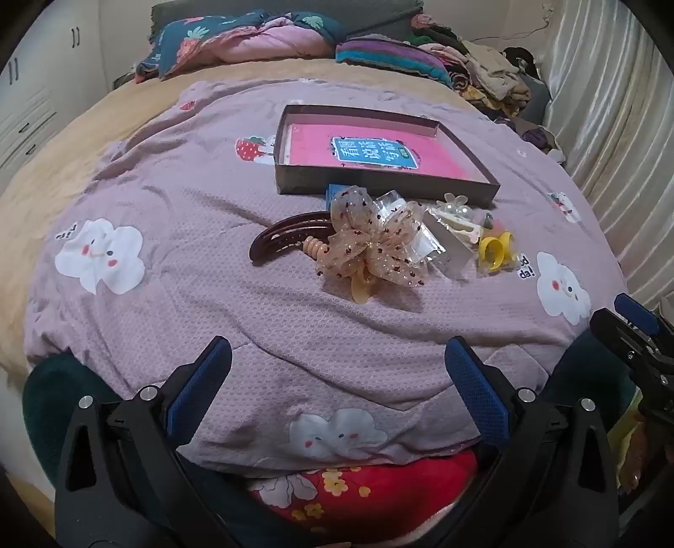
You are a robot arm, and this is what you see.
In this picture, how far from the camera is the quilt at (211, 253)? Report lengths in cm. It's about 22.1 cm away.
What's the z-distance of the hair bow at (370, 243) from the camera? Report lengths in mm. Roughly 210 mm from the viewpoint.
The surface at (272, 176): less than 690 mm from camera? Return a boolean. true
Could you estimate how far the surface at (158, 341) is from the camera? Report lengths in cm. Somewhere near 17.2 cm.
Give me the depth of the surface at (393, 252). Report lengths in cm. The depth is 21.0 cm.
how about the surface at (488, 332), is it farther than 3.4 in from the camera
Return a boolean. true
